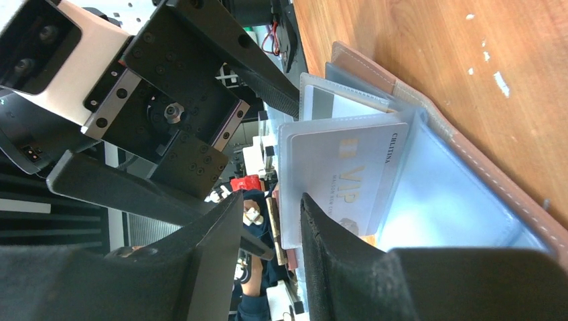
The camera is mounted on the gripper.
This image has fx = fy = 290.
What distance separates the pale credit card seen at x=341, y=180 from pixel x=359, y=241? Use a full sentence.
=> A string stretched from the pale credit card seen at x=341, y=180 to pixel x=359, y=241 would measure 6.6 cm.
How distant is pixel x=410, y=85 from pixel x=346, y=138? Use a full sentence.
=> A straight line from pixel x=346, y=138 to pixel x=410, y=85 would be 4.2 cm long.
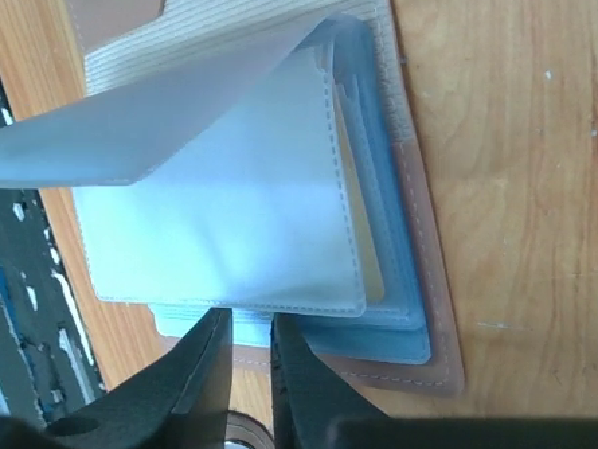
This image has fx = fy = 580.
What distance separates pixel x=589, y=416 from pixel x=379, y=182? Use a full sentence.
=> A string stretched from pixel x=589, y=416 to pixel x=379, y=182 would measure 6.2 cm.
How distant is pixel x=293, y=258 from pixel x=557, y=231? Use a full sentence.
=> A straight line from pixel x=557, y=231 to pixel x=293, y=258 would be 5.7 cm long.
